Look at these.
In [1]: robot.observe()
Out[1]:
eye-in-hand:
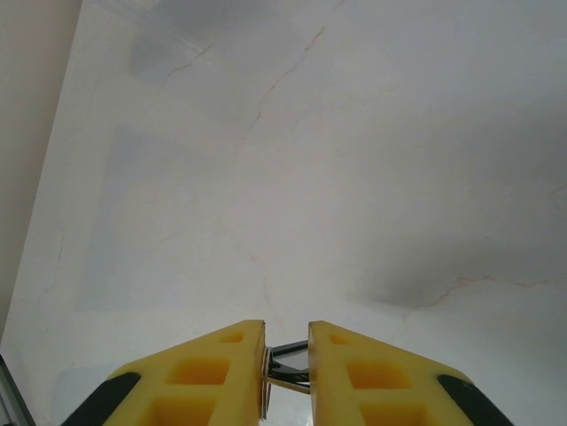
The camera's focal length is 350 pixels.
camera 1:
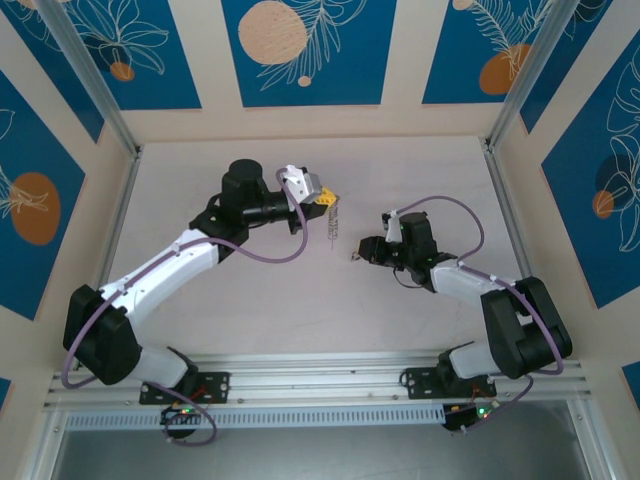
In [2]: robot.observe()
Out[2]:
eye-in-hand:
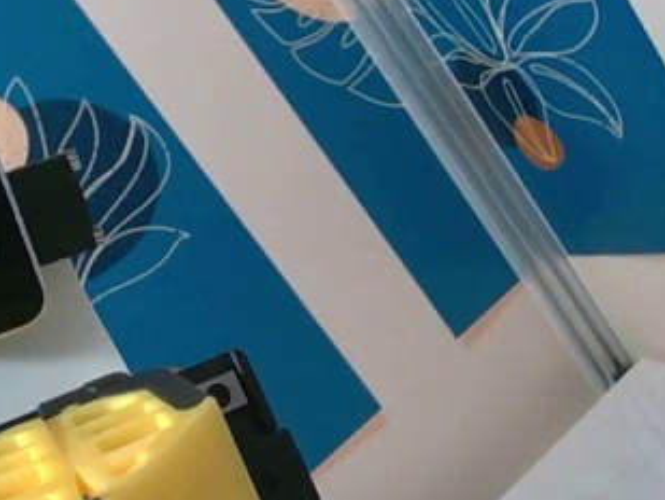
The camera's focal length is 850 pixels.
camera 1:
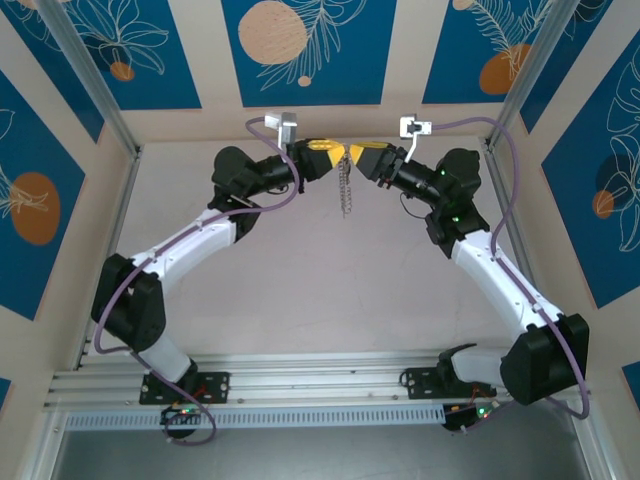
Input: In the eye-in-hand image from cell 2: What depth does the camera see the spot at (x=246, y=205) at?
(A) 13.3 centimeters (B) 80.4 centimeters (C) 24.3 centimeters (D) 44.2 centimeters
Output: (B)
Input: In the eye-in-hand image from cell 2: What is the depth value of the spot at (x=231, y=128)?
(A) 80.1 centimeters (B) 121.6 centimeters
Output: (A)
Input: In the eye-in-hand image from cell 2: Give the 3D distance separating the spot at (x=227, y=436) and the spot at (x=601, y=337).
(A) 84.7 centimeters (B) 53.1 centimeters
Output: (A)
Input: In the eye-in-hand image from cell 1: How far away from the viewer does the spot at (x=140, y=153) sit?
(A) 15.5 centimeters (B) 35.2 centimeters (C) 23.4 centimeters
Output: (B)
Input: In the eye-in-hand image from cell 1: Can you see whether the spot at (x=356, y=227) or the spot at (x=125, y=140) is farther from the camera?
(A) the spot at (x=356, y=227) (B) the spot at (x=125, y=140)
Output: (B)
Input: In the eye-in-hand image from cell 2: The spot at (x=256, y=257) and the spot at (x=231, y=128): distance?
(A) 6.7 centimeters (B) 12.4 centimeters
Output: (B)
